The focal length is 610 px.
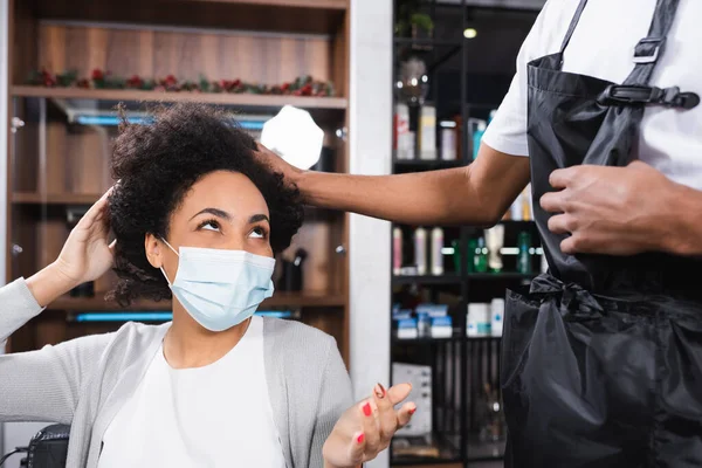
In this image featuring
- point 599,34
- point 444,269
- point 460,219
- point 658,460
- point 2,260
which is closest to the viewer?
point 658,460

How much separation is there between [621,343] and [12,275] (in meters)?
2.82

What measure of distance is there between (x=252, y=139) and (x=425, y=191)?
0.46 metres

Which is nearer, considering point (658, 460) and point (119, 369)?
point (658, 460)

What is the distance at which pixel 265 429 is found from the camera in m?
1.30

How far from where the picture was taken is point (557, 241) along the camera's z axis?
0.97 meters

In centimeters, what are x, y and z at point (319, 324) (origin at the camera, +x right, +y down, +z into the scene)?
(-16, 47, 313)

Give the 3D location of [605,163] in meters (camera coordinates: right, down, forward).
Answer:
(0.35, -0.10, 0.84)

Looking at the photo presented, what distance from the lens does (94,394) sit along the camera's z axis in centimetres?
137

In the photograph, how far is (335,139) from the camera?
3.08 meters

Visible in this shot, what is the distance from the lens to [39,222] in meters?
3.05

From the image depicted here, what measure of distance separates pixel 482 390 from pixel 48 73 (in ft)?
9.48

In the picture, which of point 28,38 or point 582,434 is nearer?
point 582,434

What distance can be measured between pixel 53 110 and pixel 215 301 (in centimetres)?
217

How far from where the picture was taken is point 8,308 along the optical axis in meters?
1.38

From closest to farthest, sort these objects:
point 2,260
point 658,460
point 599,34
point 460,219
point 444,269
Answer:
point 658,460 < point 599,34 < point 460,219 < point 2,260 < point 444,269

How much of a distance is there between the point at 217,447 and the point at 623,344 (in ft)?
2.81

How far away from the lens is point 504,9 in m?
3.75

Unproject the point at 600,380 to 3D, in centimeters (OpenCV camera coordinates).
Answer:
(34, 20, 84)

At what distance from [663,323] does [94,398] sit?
1.17 meters

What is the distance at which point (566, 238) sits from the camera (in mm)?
899

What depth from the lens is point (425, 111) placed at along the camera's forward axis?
3.22m

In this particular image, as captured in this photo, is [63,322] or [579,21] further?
[63,322]
